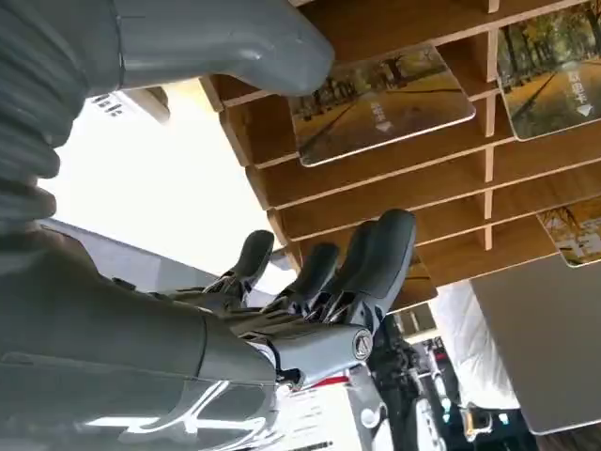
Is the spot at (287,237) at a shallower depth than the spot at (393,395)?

Yes.

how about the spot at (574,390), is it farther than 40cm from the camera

No.

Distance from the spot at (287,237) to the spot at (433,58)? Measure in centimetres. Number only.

10.1

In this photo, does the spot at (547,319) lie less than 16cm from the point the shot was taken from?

No.

